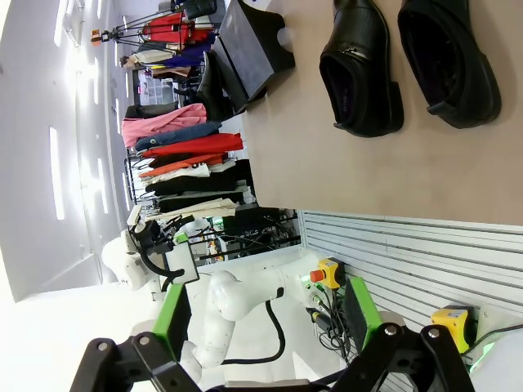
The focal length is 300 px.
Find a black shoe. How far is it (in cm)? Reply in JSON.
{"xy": [218, 105], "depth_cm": 99.6}
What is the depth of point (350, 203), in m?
0.578
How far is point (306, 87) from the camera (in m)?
0.644
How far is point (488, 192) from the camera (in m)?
0.280
